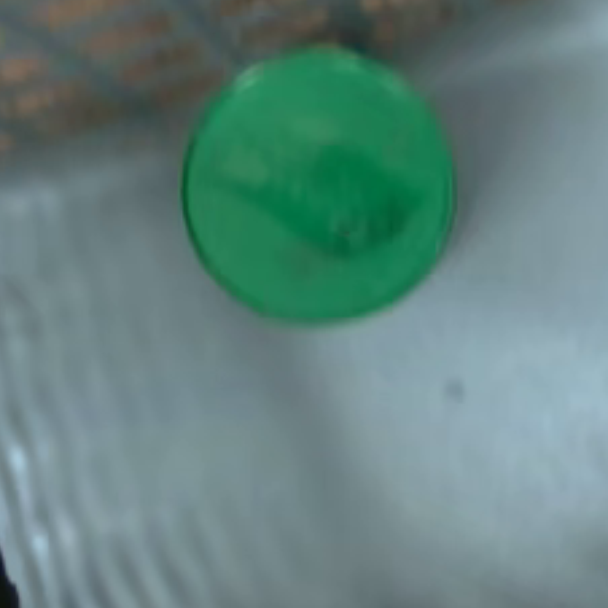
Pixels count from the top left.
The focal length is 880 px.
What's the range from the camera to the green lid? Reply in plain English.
207 millimetres from the camera.
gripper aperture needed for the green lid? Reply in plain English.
The green lid: about 64 millimetres.
